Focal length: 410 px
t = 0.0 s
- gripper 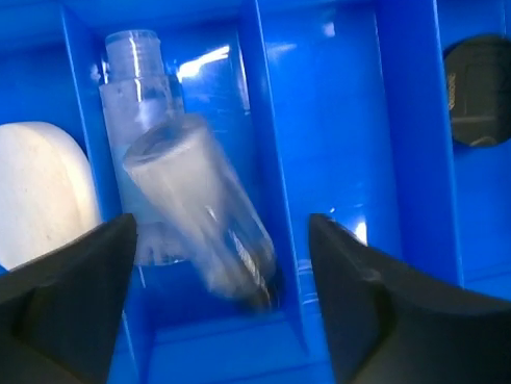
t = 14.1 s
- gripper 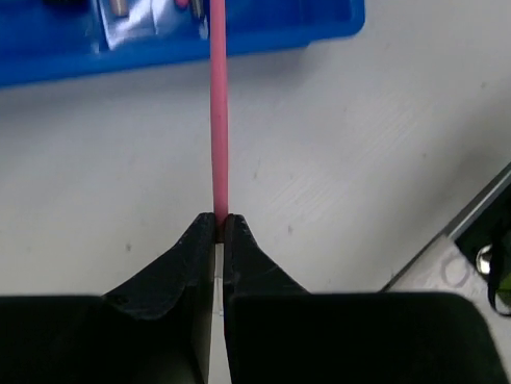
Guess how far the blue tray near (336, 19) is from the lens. Its depth is about 28 centimetres.
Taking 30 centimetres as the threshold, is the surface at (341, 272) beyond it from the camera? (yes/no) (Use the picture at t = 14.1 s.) yes
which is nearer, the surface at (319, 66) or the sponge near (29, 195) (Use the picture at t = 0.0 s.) The nearer one is the sponge near (29, 195).
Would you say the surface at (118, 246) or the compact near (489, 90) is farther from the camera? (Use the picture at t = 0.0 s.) The compact near (489, 90) is more distant.
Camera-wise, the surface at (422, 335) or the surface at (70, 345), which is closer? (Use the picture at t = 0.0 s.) Closer: the surface at (422, 335)
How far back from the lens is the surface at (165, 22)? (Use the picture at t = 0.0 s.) It's roughly 21 centimetres from the lens.
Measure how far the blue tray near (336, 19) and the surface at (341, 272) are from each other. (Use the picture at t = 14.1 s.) 23 centimetres
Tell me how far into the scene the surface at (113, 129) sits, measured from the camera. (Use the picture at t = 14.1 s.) About 32 centimetres from the camera.
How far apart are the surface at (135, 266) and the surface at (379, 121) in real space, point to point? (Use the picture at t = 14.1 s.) Looks like 25 centimetres.
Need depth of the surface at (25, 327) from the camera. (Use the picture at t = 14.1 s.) The depth is 3 centimetres.
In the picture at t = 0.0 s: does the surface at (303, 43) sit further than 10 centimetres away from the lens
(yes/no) yes
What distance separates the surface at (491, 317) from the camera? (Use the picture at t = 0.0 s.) The depth is 4 centimetres.
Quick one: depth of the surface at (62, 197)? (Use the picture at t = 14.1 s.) The surface at (62, 197) sits about 32 centimetres away.
